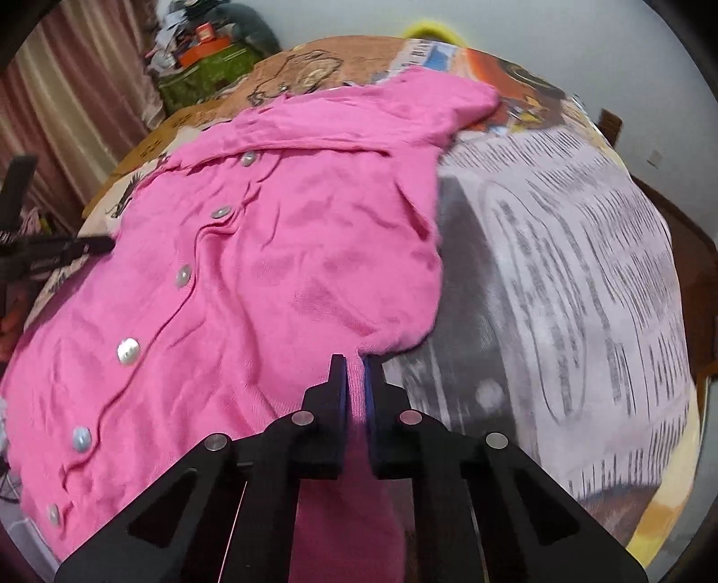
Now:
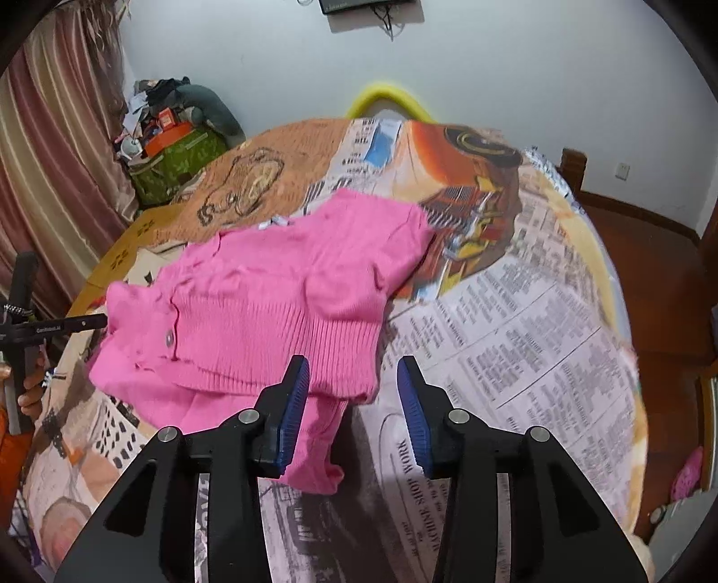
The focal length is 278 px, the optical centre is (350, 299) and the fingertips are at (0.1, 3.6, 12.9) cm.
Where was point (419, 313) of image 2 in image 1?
[494, 141]
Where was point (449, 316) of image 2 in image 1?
[521, 148]
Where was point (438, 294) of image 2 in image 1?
[507, 133]
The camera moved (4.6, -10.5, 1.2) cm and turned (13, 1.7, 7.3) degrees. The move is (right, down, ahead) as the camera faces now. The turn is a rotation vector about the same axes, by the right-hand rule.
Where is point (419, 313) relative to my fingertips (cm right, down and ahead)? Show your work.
In image 1: (494, 141)
Lens distortion: too large to triangulate
Depth ≈ 18.6 cm
Right of the camera = (x - centre x) × depth / focal length = (419 - 350) × 18.6 / 278 = 4.6 cm
Down from the camera = (y - centre y) × depth / focal length = (313 - 299) × 18.6 / 278 = 0.9 cm
From the fingertips = (right, down, depth) - fingertips = (4.6, 0.9, 18.6) - (0.1, 3.6, 12.9) = (4.5, -2.7, 5.7) cm
Is that point where the fingertips would close? no
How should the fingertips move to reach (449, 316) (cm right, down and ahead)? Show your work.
In image 1: (521, 148)
Lens distortion: too large to triangulate
Depth ≈ 17.7 cm
Right of the camera ≈ 6.6 cm
Down from the camera ≈ 1.2 cm
From the fingertips = (right, down, depth) - fingertips = (6.6, 1.2, 17.7) - (0.1, 3.6, 12.9) = (6.5, -2.4, 4.8) cm
Is that point where the fingertips would close? no
